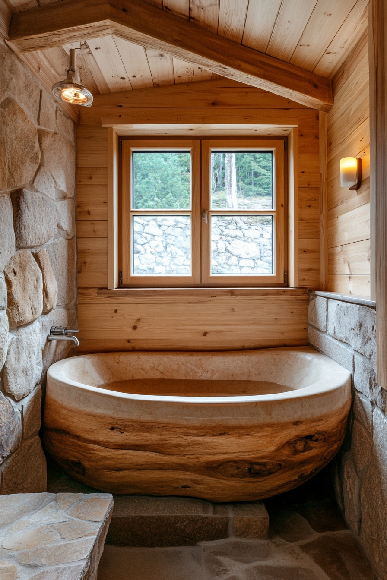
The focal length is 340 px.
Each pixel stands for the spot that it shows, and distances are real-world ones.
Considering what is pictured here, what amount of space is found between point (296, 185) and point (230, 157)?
0.49m

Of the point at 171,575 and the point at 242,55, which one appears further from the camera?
the point at 242,55

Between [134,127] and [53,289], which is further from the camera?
[134,127]

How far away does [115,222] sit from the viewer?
2.26 m

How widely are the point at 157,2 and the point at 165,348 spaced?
1.80 meters

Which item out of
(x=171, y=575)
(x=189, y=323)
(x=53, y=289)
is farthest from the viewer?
(x=189, y=323)

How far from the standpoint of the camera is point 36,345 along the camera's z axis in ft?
5.42

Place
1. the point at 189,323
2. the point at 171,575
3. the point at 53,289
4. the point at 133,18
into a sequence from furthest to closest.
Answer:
the point at 189,323 → the point at 53,289 → the point at 133,18 → the point at 171,575

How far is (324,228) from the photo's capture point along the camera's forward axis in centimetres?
217

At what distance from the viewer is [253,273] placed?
93.2 inches

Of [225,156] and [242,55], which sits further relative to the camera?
[225,156]

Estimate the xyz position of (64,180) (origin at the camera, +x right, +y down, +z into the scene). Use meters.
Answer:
(-0.75, -0.64, 2.00)

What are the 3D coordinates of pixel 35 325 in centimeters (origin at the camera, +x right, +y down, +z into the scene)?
(-76, 17, 165)

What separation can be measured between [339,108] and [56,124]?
1591 mm

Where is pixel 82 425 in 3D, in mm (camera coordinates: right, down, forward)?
(-453, 551, 1404)

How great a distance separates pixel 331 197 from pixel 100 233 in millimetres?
1462

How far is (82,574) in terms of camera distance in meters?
0.87

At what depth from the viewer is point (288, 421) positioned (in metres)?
1.31

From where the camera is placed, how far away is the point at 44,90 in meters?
1.76

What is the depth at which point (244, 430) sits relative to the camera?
4.23ft

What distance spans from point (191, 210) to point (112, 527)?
179cm

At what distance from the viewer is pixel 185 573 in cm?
124

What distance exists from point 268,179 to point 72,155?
1292 millimetres
